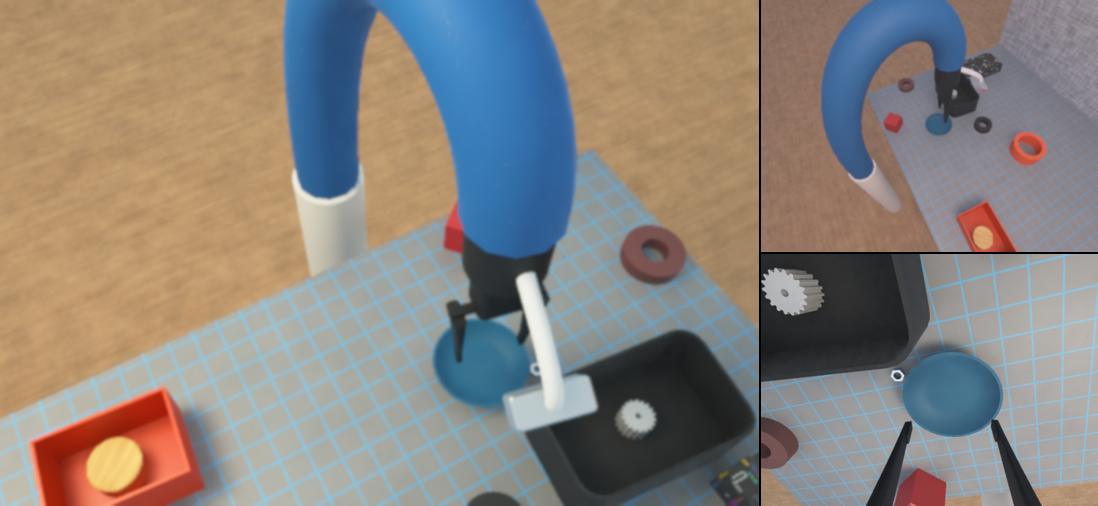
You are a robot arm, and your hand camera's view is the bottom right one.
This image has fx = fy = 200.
By how much should the gripper move forward to bring its tips level with the cube? That'd be 30 millimeters.
is the cube left of the jaws
Yes or no? yes
How far apart sideways are the gripper tips and the gear, and in what direction? 124 millimeters to the left, approximately.
In the end effector's frame, what displacement reaches the roll of tape at (x=771, y=437)? It needs 215 millimeters to the left, 71 millimeters down and 63 millimeters forward.
